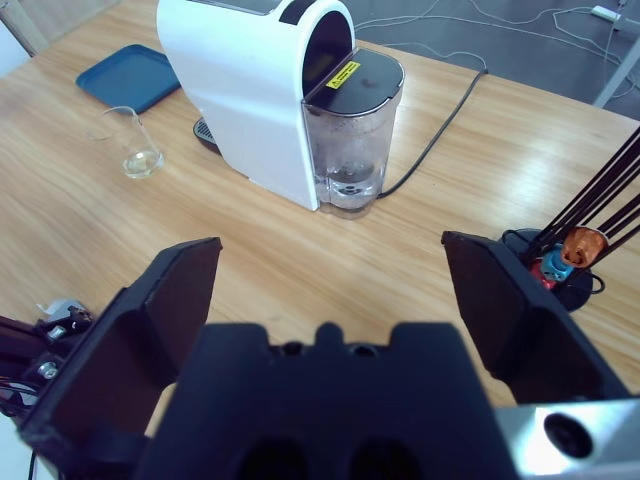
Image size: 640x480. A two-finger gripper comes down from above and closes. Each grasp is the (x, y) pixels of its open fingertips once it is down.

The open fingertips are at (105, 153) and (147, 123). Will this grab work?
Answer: Yes

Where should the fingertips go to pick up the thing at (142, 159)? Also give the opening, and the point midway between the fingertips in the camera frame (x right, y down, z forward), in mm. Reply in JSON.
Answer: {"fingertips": [[100, 147], [150, 120]], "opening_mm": 87, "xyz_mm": [-322, -192, 469]}

